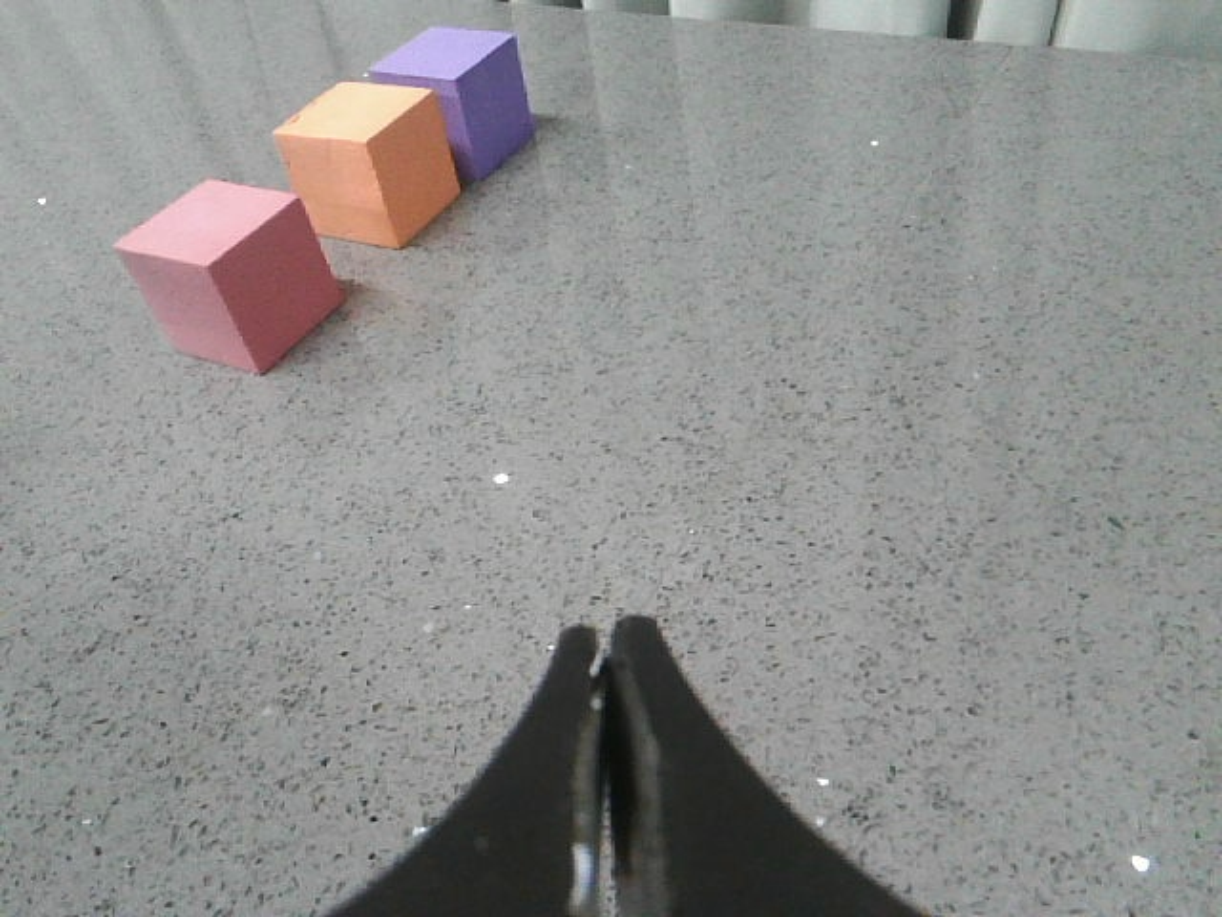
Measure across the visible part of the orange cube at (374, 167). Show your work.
True size ≈ 9.3 cm
Endpoints: (342, 82), (403, 243)
Size in the image = √((403 - 342)² + (243 - 82)²) = 172 px
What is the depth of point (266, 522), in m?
0.362
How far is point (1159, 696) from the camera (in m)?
0.264
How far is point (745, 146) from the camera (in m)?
0.523
